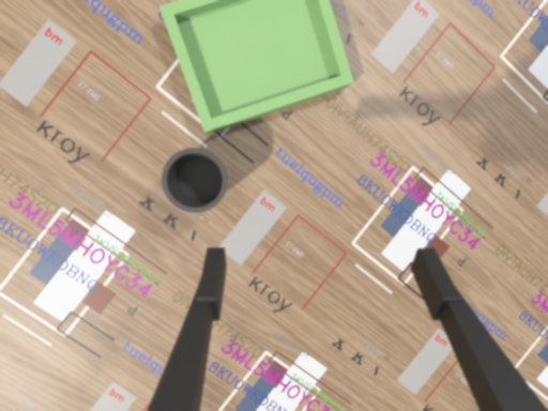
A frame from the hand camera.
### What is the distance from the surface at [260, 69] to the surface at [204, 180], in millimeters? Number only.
78

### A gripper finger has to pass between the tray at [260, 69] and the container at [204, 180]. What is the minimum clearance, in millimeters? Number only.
11

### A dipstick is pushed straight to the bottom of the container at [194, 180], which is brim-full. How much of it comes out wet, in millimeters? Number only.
31

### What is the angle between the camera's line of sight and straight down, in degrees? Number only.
9

